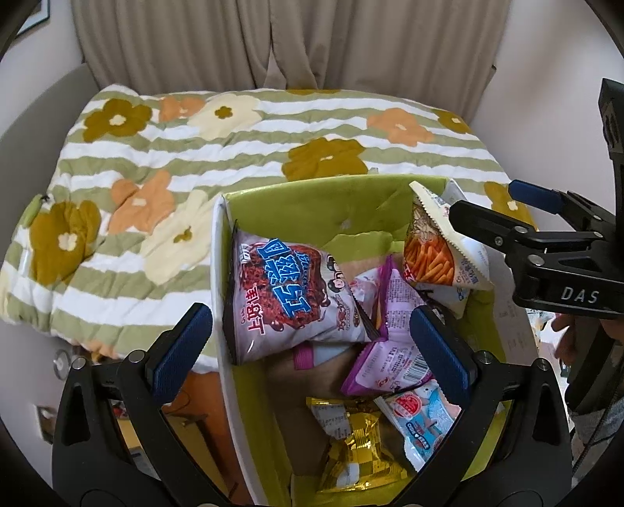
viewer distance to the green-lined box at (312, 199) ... 209mm
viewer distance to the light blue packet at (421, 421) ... 133mm
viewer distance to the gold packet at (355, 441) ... 141mm
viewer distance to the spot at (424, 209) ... 190mm
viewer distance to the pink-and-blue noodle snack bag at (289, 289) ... 149mm
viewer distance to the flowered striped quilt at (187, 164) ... 614mm
